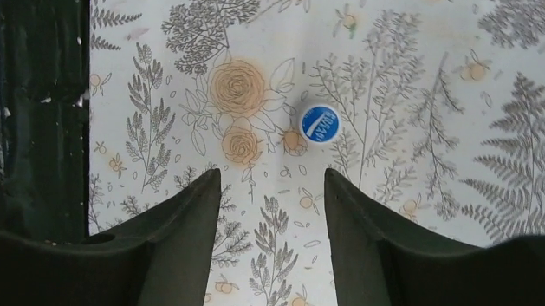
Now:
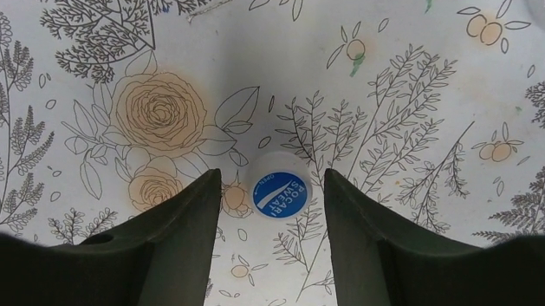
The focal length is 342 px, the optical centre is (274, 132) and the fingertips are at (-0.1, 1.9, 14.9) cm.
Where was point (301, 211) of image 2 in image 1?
[337, 134]
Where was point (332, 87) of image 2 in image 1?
[340, 49]
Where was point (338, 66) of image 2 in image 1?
[340, 34]
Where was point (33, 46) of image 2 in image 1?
[162, 60]
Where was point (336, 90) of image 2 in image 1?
[343, 50]
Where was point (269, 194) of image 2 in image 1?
[313, 124]
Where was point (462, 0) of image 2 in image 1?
out of view
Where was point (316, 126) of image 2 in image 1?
[336, 77]
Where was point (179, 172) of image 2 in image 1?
[253, 126]
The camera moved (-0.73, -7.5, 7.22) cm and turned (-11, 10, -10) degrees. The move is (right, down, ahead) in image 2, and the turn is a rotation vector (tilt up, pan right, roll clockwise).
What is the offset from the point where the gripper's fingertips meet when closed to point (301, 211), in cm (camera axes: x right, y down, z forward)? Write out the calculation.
Match in image 1: (337, 134)
Lens distortion: small
With the camera's turn undone = (337, 134) rotated by (11, -10, 10) degrees = (282, 74)
Shift in y = 74 - 211 = -137 px
Pixels from centre = 74 - 132 = -58 px
Depth = (focal length * move down - pixels from centre * move ahead) / shift = (342 * (-7.5) - (-58) * 7.22) / (-137) = (-2565 - (-418.76)) / (-137) = -2146.24 / (-137) = 15.7 cm
Right of the camera = (x - centre x) * depth / focal length = (301 - 274) * 15.7 / 342 = 1.2 cm
Down from the camera = (y - centre y) * depth / focal length = (211 - 132) * 15.7 / 342 = 3.6 cm
From the fingertips = (right, down, depth) - fingertips = (1.2, 3.6, 15.7) - (-0.1, 1.9, 14.9) = (1.3, 1.7, 0.8) cm
Between the fingers? maybe
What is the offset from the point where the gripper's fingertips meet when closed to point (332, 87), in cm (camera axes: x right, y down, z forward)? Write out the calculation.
Match in image 1: (340, 49)
Lens distortion: small
With the camera's turn undone = (340, 49) rotated by (11, -10, 10) degrees = (302, -13)
Shift in y = -13 - 87 = -100 px
Pixels from centre = -13 - 132 = -145 px
Depth = (focal length * move down - pixels from centre * move ahead) / shift = (342 * (-7.5) - (-145) * 7.22) / (-100) = (-2565 - (-1046.9)) / (-100) = -1518.1 / (-100) = 15.2 cm
Right of the camera = (x - centre x) * depth / focal length = (332 - 274) * 15.2 / 342 = 2.6 cm
Down from the camera = (y - centre y) * depth / focal length = (87 - 132) * 15.2 / 342 = -2.0 cm
From the fingertips = (right, down, depth) - fingertips = (2.6, -2.0, 15.2) - (-0.1, 1.9, 14.9) = (2.7, -3.9, 0.3) cm
Between the fingers? no
